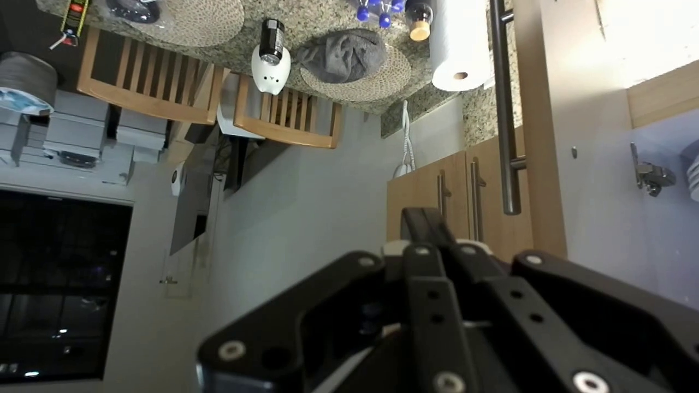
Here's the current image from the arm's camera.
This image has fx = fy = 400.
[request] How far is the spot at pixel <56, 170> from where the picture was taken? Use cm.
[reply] 416.8
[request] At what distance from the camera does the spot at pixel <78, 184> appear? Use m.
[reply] 4.244
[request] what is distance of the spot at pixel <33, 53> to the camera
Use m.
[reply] 3.116
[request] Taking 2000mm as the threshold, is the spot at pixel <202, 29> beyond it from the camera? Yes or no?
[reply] no
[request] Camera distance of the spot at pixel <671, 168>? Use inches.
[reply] 23.6
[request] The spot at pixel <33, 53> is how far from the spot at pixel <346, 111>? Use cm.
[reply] 277.0
